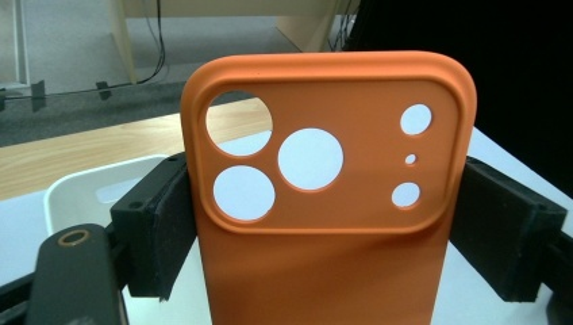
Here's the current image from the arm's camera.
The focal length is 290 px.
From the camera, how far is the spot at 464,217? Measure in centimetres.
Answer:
Approximately 7.6 centimeters
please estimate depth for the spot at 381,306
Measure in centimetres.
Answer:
Approximately 9.0 centimeters
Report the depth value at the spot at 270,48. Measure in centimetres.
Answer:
Approximately 204.4 centimeters
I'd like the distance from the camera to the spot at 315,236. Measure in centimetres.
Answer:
Approximately 7.8 centimeters
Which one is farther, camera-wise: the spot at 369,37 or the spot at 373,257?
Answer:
The spot at 369,37
